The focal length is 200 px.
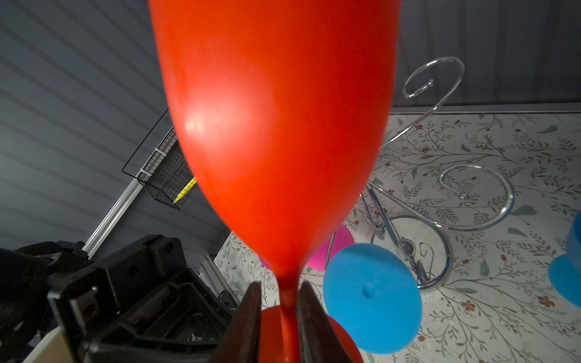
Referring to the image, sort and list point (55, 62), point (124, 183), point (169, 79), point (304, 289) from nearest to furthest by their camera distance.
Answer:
point (169, 79), point (304, 289), point (55, 62), point (124, 183)

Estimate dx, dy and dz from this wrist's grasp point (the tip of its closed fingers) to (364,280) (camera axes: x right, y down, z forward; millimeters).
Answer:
(73, 32, 78)

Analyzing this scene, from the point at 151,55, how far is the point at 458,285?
91.1cm

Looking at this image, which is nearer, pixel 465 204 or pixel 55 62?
pixel 465 204

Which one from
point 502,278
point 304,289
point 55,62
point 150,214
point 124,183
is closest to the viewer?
point 304,289

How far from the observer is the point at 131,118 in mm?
611

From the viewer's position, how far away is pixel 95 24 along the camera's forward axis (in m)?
0.53

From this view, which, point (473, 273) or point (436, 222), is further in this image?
point (436, 222)

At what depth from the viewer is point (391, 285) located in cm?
16.2

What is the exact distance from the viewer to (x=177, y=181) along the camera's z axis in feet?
2.16

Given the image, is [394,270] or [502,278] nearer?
[394,270]

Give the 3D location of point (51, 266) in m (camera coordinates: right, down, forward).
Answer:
(-0.198, 0.074, 0.177)

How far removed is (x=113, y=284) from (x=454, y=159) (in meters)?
0.61

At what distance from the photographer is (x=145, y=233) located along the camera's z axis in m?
0.70

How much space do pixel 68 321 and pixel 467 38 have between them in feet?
2.20

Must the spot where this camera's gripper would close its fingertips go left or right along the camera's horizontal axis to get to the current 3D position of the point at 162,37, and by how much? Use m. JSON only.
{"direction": "left", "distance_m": 0.031}

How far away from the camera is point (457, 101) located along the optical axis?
0.53m

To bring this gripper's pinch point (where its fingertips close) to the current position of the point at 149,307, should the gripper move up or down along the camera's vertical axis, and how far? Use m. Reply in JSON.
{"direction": "down", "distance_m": 0.028}

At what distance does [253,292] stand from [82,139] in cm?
72.3

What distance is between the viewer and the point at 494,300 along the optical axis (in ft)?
1.07

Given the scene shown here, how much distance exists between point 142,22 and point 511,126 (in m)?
0.95

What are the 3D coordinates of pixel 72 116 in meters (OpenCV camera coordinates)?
(-0.546, -0.148, 0.536)

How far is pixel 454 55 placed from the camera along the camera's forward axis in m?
0.45

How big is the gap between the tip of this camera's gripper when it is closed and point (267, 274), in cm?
57.7

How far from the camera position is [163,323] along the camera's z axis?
12.8cm

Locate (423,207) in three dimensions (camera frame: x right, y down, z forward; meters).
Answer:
(0.322, 0.064, 0.455)

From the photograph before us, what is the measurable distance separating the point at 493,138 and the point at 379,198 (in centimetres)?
25.6
